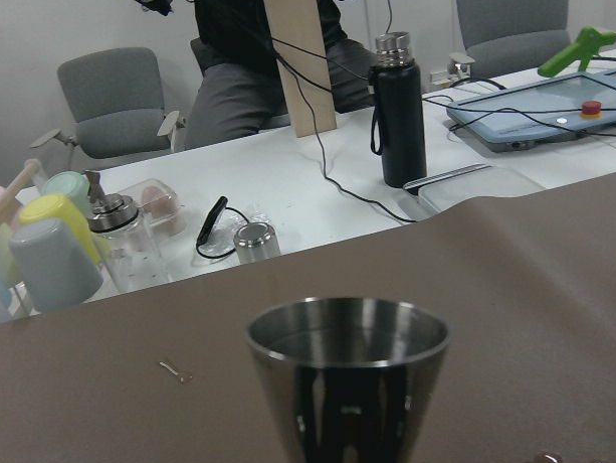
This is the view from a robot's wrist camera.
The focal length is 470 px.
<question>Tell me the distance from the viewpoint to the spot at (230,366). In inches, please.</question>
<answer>Approximately 13.7 in.</answer>
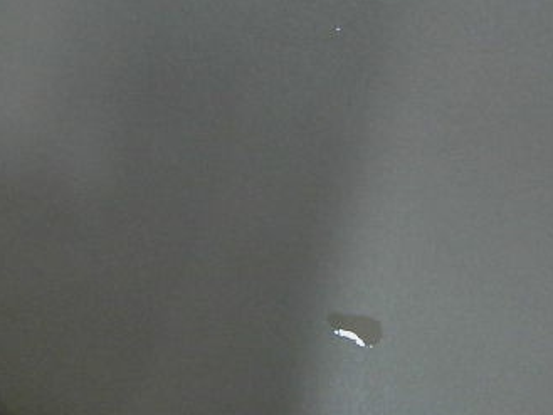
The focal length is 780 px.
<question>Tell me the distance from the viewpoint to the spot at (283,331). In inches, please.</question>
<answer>Approximately 12.3 in.</answer>
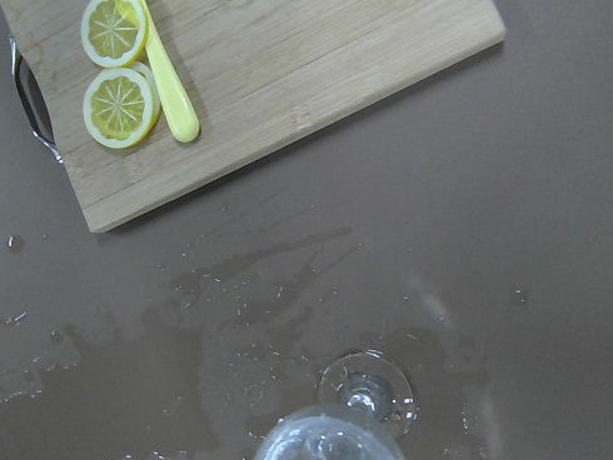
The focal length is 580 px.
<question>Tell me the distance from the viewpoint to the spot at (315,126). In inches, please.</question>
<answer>Approximately 15.8 in.</answer>
